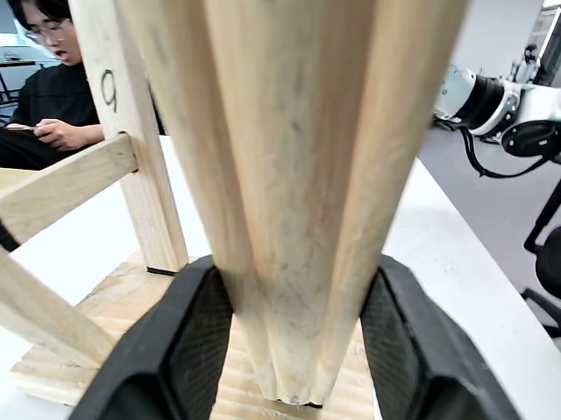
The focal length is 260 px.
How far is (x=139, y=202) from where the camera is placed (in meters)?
0.193

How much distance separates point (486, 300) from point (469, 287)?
0.019 m

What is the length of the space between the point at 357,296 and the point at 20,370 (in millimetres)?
223

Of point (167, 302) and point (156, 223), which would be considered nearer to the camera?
point (167, 302)

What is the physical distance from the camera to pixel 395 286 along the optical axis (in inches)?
2.57

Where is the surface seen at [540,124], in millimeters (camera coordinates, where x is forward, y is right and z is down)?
(287, 276, -116)

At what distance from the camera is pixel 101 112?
0.162m

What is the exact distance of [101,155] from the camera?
150 mm

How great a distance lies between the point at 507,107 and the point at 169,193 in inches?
14.50

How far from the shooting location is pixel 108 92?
153 millimetres

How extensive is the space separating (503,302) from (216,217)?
0.324 metres

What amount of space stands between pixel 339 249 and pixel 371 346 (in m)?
0.032

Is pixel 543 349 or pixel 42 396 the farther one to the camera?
pixel 543 349

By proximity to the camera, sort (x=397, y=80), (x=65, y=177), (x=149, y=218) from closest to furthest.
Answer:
(x=397, y=80)
(x=65, y=177)
(x=149, y=218)

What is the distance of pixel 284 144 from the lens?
50mm

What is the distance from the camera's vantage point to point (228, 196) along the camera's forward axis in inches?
2.31

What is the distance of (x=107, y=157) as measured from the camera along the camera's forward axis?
0.505ft

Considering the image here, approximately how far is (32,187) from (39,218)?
0.014m

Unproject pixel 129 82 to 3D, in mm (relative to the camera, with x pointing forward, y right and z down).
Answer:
(147, -88, -82)

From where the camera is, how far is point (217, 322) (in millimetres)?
74

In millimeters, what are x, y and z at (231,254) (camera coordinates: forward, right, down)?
(68, -15, 6)

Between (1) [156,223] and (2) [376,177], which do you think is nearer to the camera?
(2) [376,177]

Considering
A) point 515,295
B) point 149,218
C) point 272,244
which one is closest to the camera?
point 272,244
